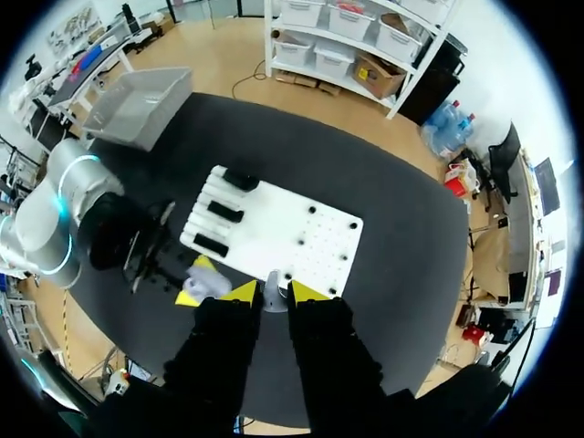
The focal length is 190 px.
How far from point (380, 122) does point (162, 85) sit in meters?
1.55

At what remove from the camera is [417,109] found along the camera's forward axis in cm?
121.8

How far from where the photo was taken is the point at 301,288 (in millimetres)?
96

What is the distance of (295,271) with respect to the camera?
305mm

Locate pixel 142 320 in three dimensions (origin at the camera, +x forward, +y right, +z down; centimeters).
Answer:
(26.5, -27.4, 21.6)

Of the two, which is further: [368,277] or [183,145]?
[183,145]

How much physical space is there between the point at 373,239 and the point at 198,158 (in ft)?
1.24

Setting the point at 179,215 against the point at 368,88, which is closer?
the point at 179,215

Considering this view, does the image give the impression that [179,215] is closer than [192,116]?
Yes

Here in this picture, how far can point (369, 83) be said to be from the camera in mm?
1154

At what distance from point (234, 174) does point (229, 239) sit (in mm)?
109

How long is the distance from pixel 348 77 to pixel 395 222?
150.3 cm

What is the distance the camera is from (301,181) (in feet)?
1.16

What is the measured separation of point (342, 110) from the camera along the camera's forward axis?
1348 millimetres

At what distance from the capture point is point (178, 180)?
34.6 centimetres

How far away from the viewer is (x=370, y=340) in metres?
0.28

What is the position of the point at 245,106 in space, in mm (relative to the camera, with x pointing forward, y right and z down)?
(400, -83, -250)
